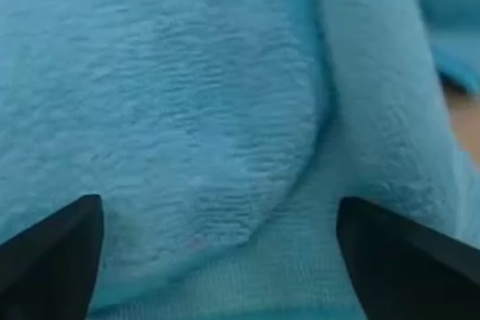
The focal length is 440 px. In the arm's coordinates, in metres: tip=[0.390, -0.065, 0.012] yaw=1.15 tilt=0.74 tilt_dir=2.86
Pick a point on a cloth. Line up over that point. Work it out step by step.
Cloth: at (197, 135)
Going straight down, the gripper lands at: (228, 221)
Error right in the image ≈ -0.008 m
Error up in the image ≈ 0.023 m
Image right, in the arm's axes = (cos(yaw), sin(yaw)) = (cos(1.15), sin(1.15)) = (0.408, 0.913)
Image up, in the arm's axes = (-sin(yaw), cos(yaw)) = (-0.913, 0.408)
Move = error right × image right + error up × image up = -0.008 × (0.408, 0.913) + 0.023 × (-0.913, 0.408) = (-0.024, 0.002) m
Target = tip + move = (0.390, -0.065) + (-0.024, 0.002) = (0.366, -0.063) m
Distance to move = √((-0.024)² + 0.002²) = 0.024 m
Lined up before moving (within 0.02 m)? 0.024 ≥ 0.02, so no
